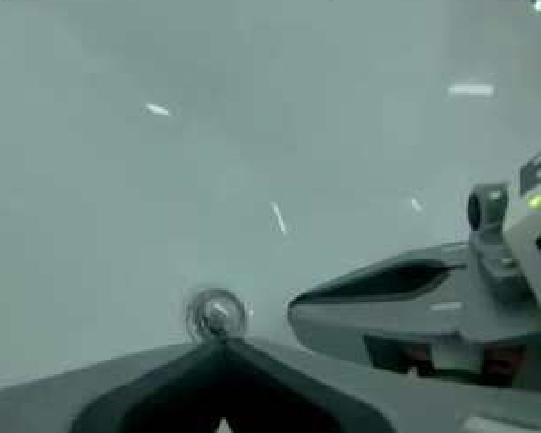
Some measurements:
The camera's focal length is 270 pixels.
Given the point at x=29, y=220 and the point at x=386, y=67, the farther one from the lens is the point at x=386, y=67.
The camera sees the point at x=83, y=278 at a depth of 23.1cm.
The camera depth at the point at x=221, y=15 is 28.2cm.
The point at x=262, y=16 is at a depth of 27.6cm.
